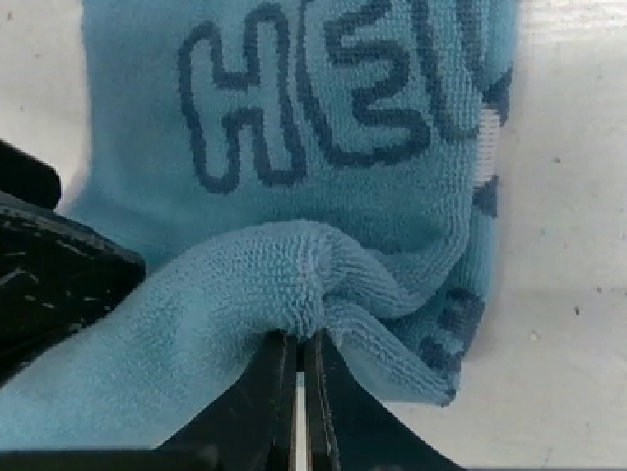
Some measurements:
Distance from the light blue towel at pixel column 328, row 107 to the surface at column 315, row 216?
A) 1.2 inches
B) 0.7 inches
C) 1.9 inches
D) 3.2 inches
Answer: A
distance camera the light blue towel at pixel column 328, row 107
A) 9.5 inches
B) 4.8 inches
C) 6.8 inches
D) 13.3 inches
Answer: C
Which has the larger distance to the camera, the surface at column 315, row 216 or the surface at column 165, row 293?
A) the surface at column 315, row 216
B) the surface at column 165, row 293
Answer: A
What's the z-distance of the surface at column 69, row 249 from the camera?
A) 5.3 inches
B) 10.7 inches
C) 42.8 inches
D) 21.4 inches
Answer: A
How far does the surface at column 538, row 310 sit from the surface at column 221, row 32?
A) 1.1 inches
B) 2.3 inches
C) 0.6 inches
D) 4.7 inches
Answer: D
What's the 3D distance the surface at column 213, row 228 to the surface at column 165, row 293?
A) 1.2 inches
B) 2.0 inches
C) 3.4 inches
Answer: B
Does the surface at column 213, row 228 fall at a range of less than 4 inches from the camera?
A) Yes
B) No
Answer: B
